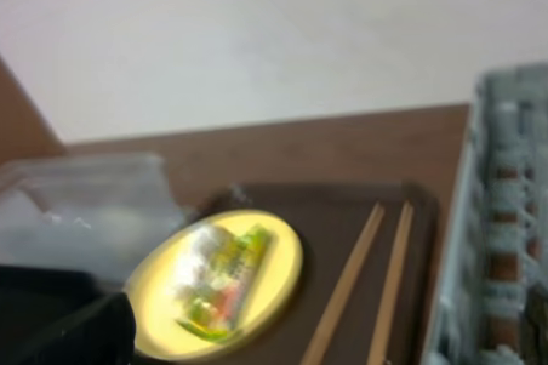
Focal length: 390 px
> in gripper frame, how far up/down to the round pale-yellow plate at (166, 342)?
0.213 metres down.
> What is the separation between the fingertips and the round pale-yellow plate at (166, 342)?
Approximately 0.320 metres.
